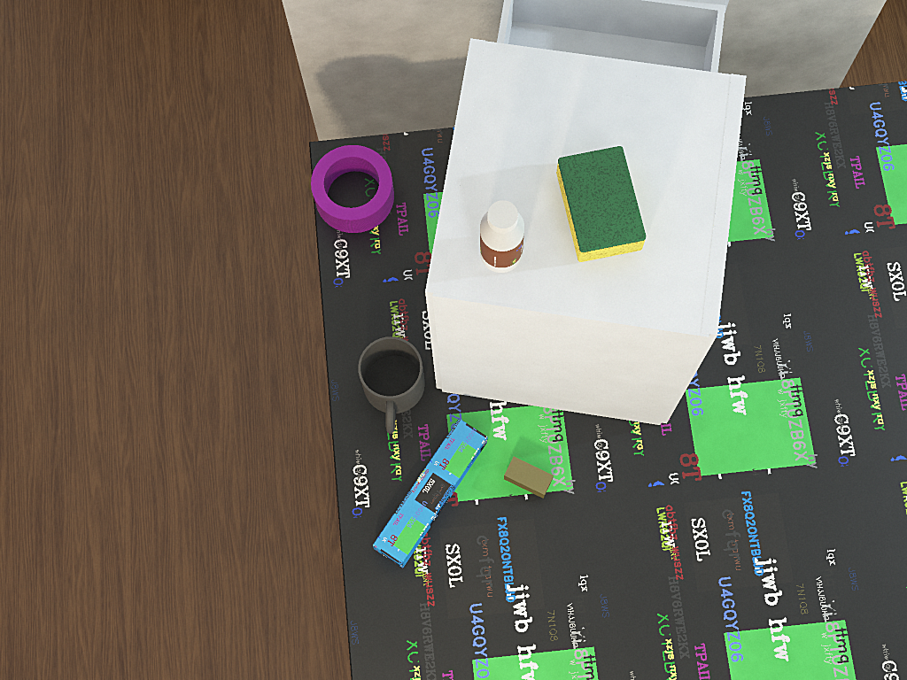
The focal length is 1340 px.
The straight-line distance between the box located at <430, 493> and the bottle located at <501, 237> is 1.6 ft.
Along the camera's viewing axis, the sponge located at <600, 204> is 4.6 ft out.
From the sponge located at <600, 204> to pixel <59, 498> it is 5.1 ft.
